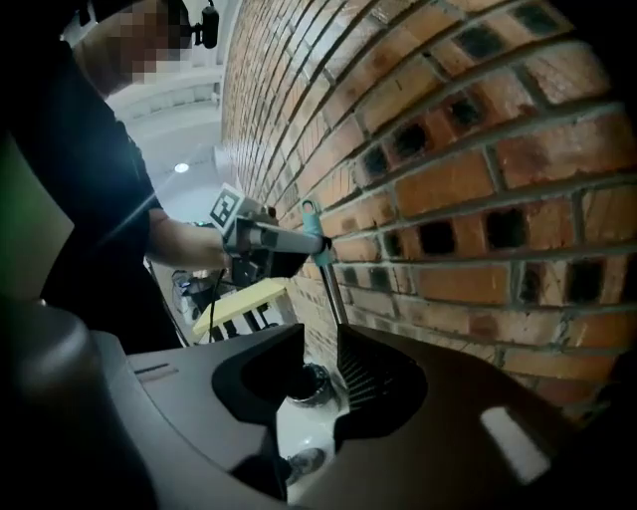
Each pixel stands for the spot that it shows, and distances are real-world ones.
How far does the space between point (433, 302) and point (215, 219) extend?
344 millimetres

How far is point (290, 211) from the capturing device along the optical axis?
1.513ft

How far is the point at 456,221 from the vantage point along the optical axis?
0.417 feet

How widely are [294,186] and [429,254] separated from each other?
35.4 cm

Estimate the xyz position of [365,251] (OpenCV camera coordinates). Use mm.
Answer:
(82, -1, 262)

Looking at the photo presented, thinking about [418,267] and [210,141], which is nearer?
[418,267]

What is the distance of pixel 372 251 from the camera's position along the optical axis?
0.812 feet

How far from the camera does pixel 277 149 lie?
386 mm

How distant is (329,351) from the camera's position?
2.243 feet

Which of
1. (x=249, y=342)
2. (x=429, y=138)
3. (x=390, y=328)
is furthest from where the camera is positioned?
(x=390, y=328)

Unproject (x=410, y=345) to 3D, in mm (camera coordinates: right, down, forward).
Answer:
(50, 51, 67)

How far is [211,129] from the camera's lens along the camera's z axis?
1.17m

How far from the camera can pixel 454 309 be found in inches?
5.99

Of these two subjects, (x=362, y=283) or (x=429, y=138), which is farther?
(x=362, y=283)

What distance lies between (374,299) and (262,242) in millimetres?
235

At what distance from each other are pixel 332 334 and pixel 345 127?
0.64 m

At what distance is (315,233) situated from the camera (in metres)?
0.20
